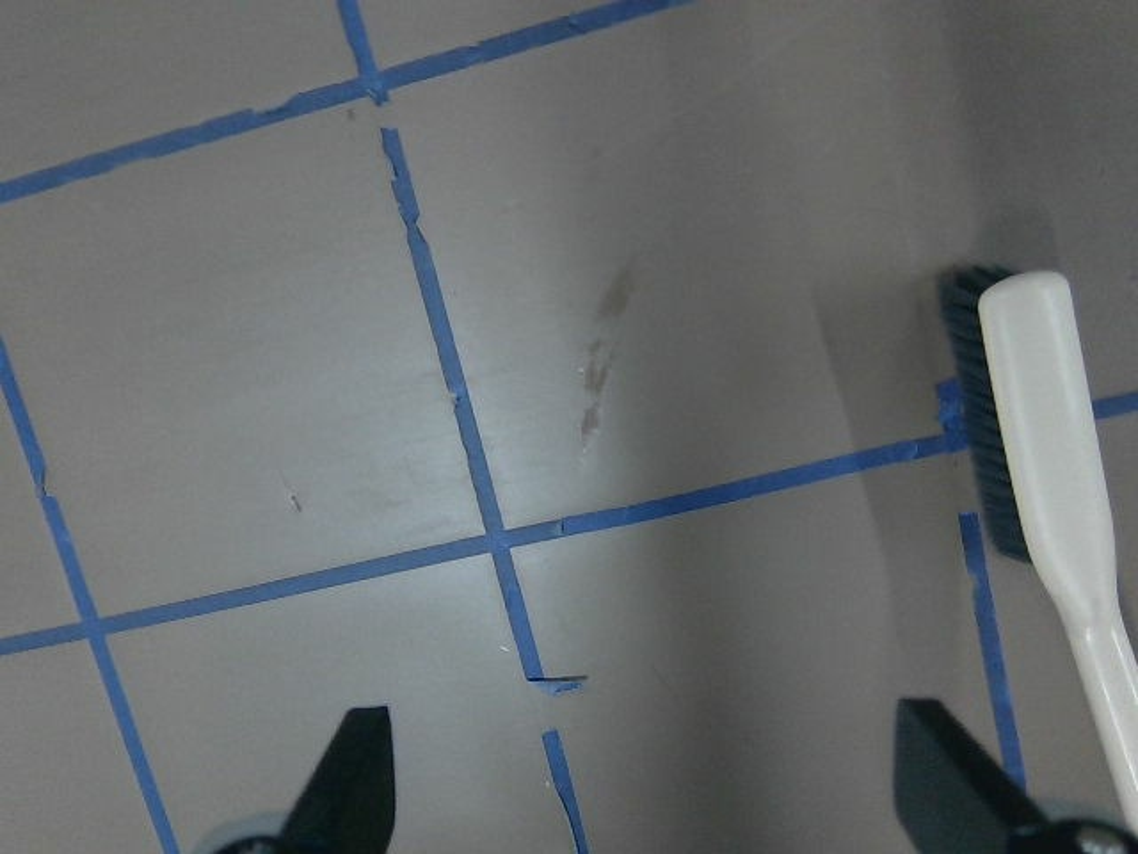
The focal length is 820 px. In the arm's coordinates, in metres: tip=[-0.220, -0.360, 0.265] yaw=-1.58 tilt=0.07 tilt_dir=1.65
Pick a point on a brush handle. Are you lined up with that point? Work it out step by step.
Brush handle: pixel (1099, 644)
Where the gripper would land: (637, 477)
Gap right in the image ≈ 0.208 m
Gap up in the image ≈ -0.070 m
Image right, in the arm's axes = (cos(yaw), sin(yaw)) = (cos(-1.58), sin(-1.58)) = (-0.009, -1.000)
Image up, in the arm's axes = (-sin(yaw), cos(yaw)) = (1.000, -0.009)
Move = gap right × image right + gap up × image up = 0.208 × (-0.009, -1.000) + (-0.070) × (1.000, -0.009) = (-0.072, -0.207) m
Target = tip + move = (-0.220, -0.360) + (-0.072, -0.207) = (-0.292, -0.567) m
Distance to move = √((-0.072)² + (-0.207)²) = 0.219 m
Lined up (within 0.02 m)? 0.219 ≥ 0.02, so no
